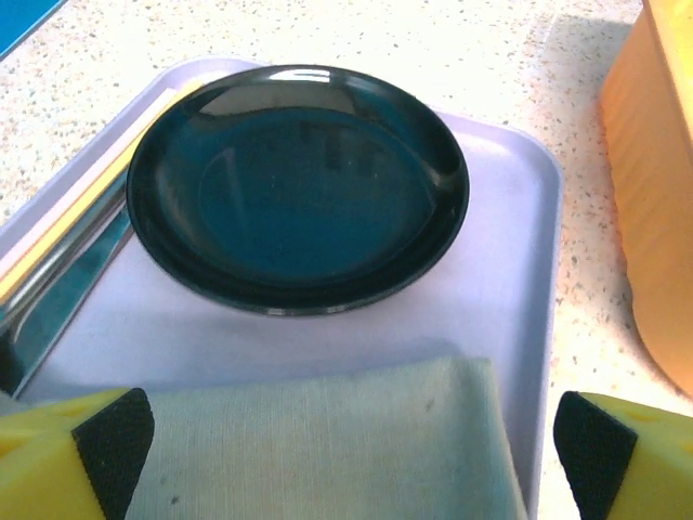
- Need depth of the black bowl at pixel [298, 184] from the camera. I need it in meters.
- 0.199 meters
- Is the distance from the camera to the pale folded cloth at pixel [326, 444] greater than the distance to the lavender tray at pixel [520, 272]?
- no
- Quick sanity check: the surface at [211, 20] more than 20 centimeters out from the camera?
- yes
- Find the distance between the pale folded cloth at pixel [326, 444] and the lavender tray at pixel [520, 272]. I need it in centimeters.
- 11.4 centimeters
